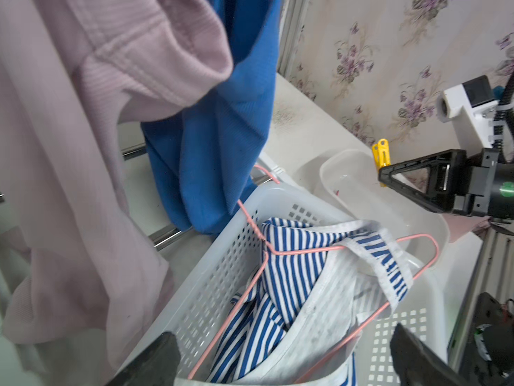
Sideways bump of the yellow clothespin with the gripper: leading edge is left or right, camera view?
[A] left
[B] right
[B] right
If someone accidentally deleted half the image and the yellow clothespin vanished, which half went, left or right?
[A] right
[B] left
[A] right
